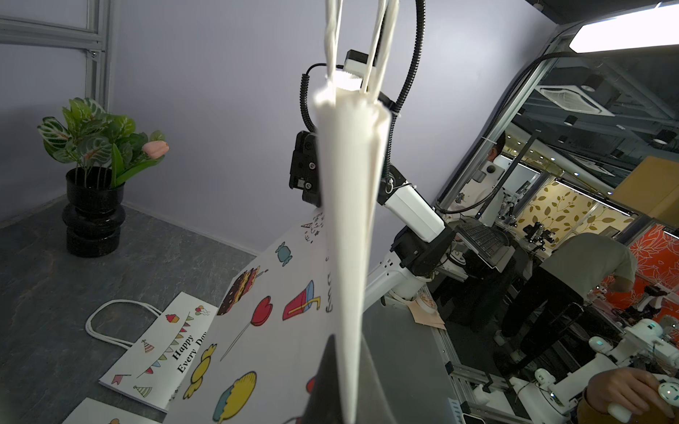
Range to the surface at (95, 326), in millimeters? Its depth is about 477 millimeters.
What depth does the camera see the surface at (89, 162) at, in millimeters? Depth: 512 millimeters.
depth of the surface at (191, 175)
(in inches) It's 28.7 inches away.
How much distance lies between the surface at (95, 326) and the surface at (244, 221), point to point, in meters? 0.400 meters
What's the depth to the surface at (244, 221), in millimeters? Estimated at 793 millimeters.
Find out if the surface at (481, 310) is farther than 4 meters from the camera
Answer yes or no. no
